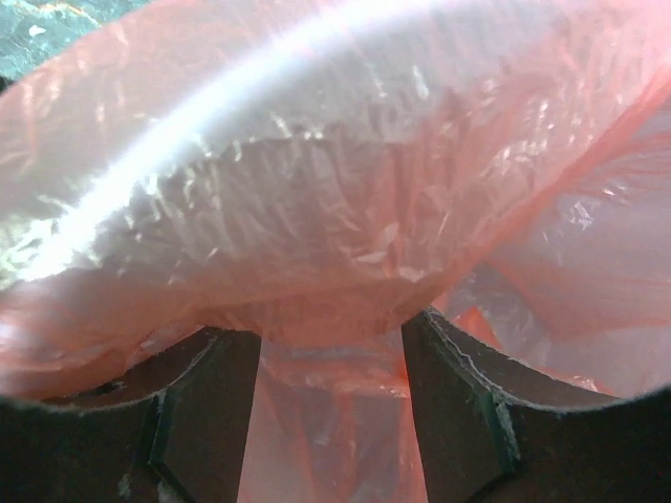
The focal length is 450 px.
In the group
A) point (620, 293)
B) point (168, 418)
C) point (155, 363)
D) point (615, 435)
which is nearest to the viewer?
point (615, 435)

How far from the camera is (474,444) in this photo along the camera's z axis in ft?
0.236

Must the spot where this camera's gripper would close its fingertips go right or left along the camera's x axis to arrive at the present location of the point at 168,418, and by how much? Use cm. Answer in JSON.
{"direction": "left", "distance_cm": 2.3}

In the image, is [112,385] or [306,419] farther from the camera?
[306,419]

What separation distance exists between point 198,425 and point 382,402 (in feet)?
0.448

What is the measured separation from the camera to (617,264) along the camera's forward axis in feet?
0.652

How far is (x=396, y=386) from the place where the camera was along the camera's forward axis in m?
0.202

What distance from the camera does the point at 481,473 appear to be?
0.069 meters

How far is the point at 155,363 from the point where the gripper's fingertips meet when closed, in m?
0.070

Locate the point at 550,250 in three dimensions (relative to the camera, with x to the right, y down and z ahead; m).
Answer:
(0.096, 0.000, 0.202)

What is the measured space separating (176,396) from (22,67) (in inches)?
14.18

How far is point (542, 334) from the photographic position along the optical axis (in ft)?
0.711

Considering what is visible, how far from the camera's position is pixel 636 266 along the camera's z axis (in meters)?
0.199

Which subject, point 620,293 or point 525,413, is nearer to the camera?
point 525,413

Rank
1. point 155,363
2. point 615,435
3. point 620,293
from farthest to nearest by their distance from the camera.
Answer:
1. point 620,293
2. point 155,363
3. point 615,435

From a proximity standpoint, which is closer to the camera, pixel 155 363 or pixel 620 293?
pixel 155 363

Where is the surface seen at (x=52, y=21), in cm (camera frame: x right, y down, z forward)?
(-20.8, -16.9, 33.1)

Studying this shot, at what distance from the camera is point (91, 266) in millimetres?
76

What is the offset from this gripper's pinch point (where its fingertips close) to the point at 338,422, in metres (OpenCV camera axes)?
(0.003, 0.061, 0.057)

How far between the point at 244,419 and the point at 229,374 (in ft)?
0.081

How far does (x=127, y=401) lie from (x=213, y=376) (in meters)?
0.028

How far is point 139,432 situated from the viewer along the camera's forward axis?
0.189ft

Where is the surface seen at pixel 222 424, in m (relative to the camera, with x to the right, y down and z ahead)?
(-0.024, 0.037, 0.097)

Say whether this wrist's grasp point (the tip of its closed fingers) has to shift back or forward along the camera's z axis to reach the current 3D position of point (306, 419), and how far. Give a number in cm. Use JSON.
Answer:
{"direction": "forward", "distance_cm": 5.6}

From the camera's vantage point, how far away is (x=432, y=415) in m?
0.103

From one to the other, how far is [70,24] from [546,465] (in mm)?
404

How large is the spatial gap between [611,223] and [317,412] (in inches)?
6.17
